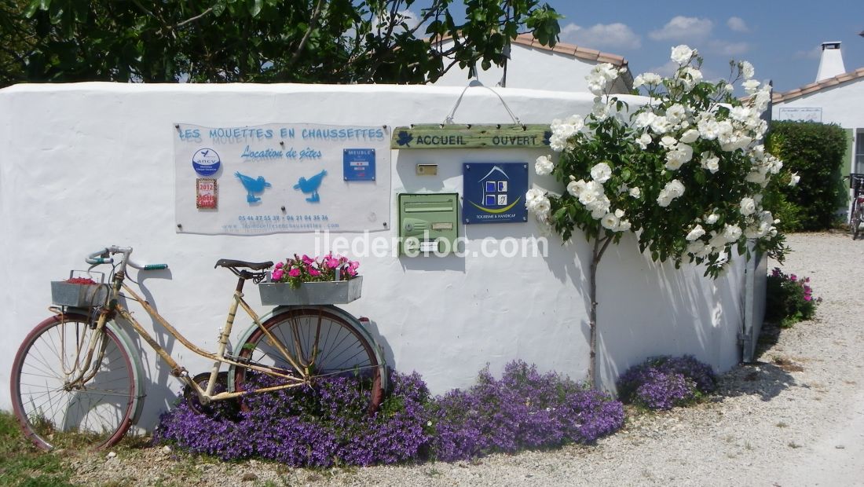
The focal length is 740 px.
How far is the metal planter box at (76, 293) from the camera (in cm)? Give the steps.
Edge pixels: (50, 290), (108, 294)
Real span ~ 34.0 cm
Span in pixels = sqrt((108 - 50)**2 + (294 - 290)**2) = 58 px
Distance from the camera = focal length * real span / span in pixels = 740 * 34.0 / 58 = 433.8 cm
